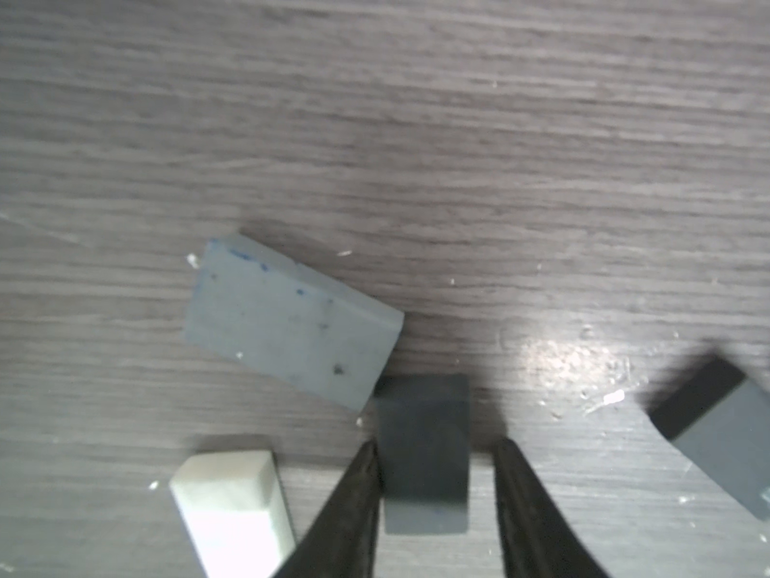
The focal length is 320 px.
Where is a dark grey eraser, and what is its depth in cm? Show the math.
Pixel: (422, 451)
Opposite edges: (420, 375), (423, 534)
Apparent size = sqrt((423 - 420)**2 + (534 - 375)**2) = 159 px
True size ~ 4.1 cm
Distance from the camera = focal length * true size / apparent size = 320 * 4.1 / 159 = 8.3 cm
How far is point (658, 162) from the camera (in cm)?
7.0
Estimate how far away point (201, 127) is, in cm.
6.7
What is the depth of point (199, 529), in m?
0.089
